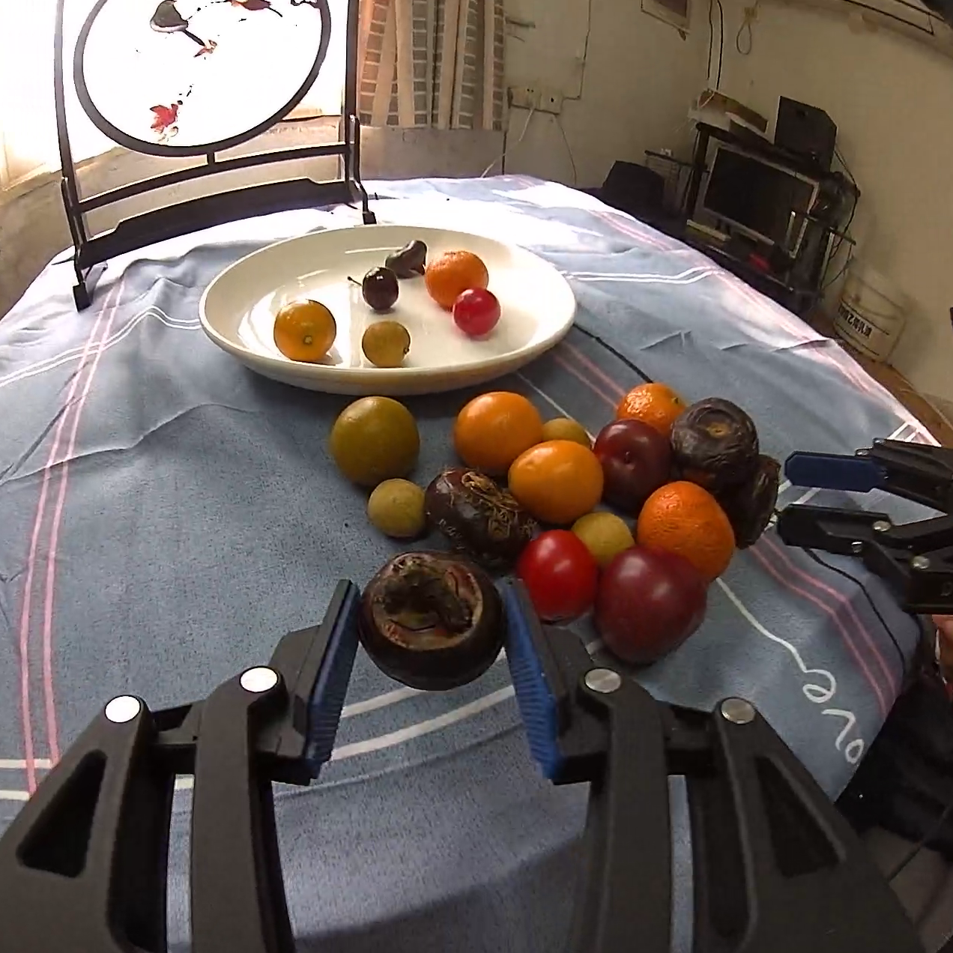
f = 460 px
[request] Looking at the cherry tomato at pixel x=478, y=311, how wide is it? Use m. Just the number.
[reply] 0.030
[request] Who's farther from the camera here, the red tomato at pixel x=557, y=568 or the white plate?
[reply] white plate
